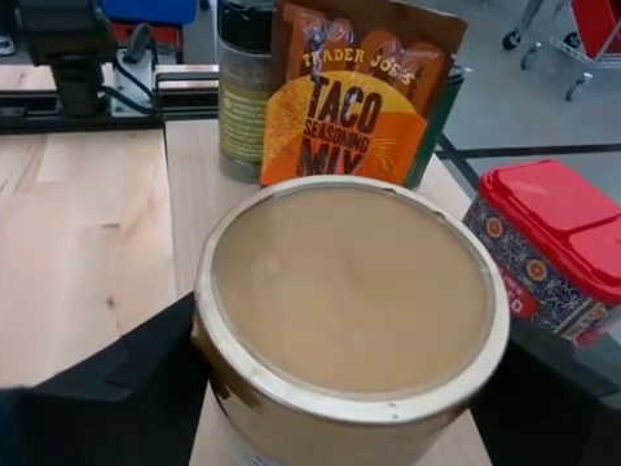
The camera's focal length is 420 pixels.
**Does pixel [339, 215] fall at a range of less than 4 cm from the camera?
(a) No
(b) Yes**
(a)

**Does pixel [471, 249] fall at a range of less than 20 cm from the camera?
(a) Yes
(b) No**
(a)

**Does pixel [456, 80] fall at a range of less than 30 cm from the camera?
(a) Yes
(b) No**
(a)

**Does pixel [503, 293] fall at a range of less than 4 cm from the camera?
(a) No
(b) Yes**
(a)

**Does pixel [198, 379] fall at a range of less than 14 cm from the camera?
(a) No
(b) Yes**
(b)

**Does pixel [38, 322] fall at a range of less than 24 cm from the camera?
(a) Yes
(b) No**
(b)

